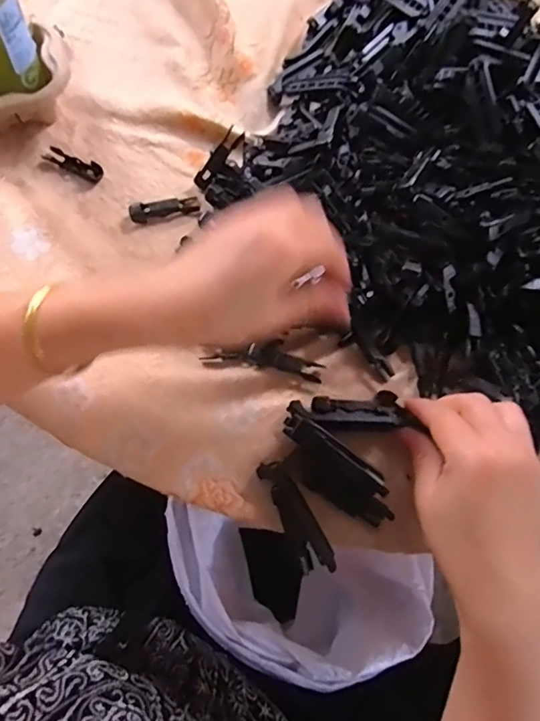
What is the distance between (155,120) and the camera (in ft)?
1.46

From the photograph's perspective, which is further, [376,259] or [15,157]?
[15,157]

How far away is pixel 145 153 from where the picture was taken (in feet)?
1.43

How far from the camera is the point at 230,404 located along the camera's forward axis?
0.35m

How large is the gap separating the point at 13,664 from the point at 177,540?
25.9 cm

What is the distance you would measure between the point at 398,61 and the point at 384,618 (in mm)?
579

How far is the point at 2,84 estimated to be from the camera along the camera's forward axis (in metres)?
0.41

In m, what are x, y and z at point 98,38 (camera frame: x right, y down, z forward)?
(-0.171, -0.322, 0.497)

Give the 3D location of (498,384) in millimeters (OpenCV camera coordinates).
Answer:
(155, 17, 338)

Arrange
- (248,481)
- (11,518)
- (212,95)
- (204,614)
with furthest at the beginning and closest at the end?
(11,518) > (204,614) > (212,95) > (248,481)

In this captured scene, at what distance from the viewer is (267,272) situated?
0.27 m

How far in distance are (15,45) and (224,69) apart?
0.18m

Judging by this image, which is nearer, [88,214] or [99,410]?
[99,410]

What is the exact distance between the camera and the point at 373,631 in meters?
0.54

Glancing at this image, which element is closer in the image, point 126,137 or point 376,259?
point 376,259

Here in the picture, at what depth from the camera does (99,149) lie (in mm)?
437

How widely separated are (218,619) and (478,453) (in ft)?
1.19

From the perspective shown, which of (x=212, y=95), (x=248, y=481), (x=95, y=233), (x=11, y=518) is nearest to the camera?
(x=248, y=481)

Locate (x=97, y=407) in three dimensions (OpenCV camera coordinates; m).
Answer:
(-0.122, 0.033, 0.350)

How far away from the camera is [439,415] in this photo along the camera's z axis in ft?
1.02

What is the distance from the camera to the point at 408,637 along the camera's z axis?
0.54 m

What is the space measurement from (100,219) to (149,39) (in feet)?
0.70

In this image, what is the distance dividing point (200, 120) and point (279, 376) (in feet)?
0.81
